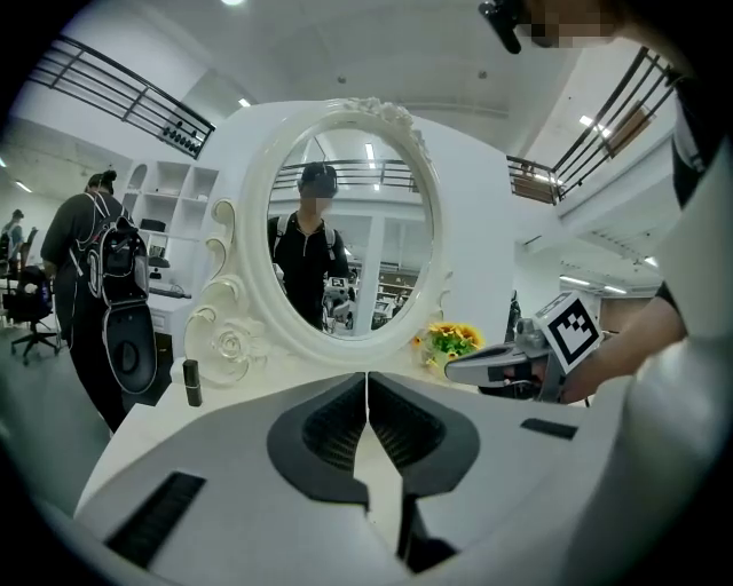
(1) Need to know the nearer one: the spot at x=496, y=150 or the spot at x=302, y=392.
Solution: The spot at x=302, y=392
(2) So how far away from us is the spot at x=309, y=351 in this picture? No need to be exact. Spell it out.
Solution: Thirty-one centimetres
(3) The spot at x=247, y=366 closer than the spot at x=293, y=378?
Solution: Yes
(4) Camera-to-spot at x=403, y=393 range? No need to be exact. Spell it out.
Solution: Eight centimetres
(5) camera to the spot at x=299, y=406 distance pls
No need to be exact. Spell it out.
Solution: Seven centimetres
